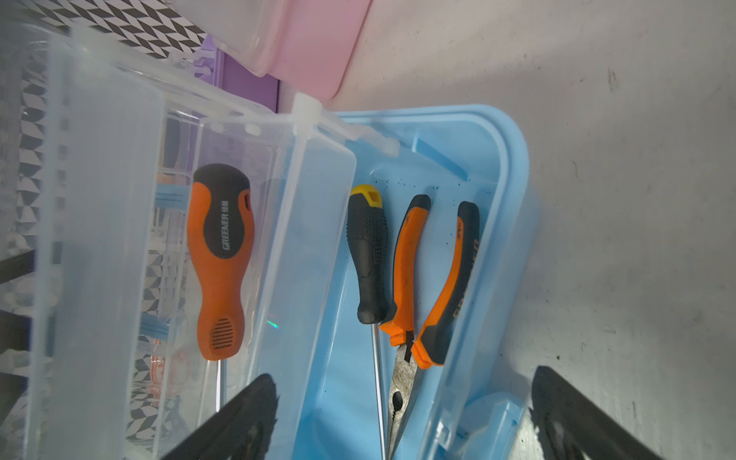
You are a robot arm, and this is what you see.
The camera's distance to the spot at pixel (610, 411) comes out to 113 mm.
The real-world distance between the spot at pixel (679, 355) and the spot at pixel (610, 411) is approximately 35 mm.
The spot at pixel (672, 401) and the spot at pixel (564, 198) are 86 mm apart.
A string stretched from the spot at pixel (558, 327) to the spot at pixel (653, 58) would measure 120 mm.
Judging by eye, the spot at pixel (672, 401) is 102 mm from the camera.
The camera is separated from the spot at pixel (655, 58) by 112 mm.
